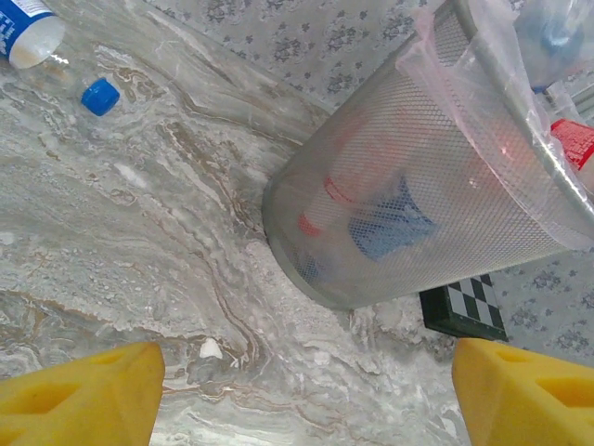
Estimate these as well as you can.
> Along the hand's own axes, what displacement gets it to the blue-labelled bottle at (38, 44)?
0.220 m to the left, 0.077 m up, 0.258 m forward
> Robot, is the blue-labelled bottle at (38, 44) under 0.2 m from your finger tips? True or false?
false
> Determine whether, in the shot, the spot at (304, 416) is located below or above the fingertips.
below
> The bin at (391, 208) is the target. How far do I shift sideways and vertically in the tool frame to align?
0.072 m to the right, 0.050 m down
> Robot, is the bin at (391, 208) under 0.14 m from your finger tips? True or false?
false
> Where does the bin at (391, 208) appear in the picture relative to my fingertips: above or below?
above
